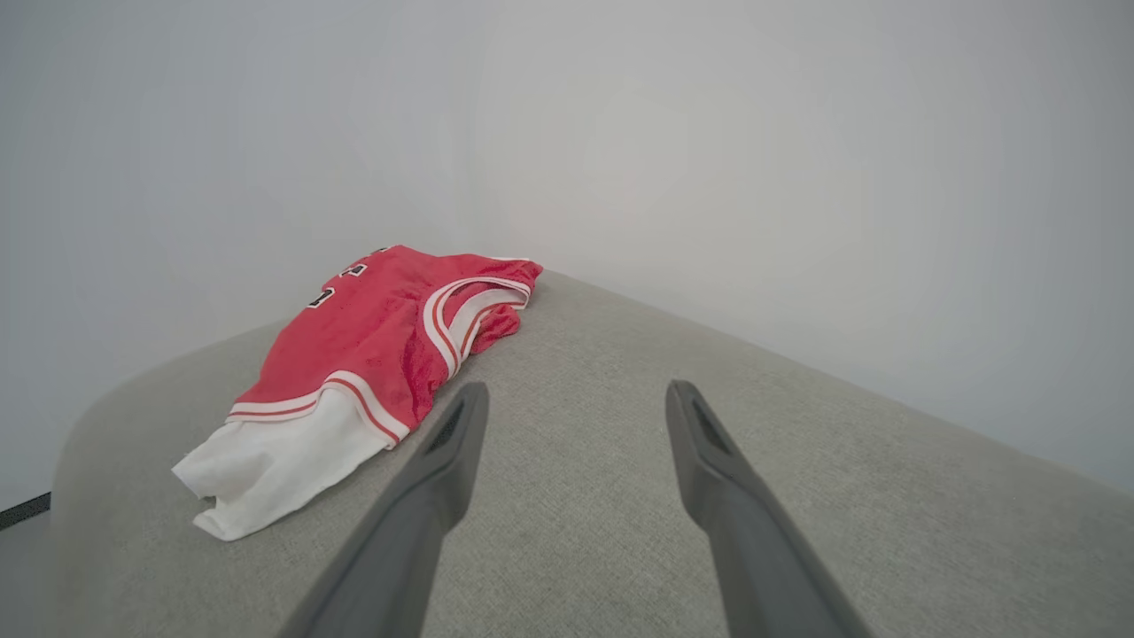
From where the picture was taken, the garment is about 28.8 cm away.
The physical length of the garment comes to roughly 29.3 cm.
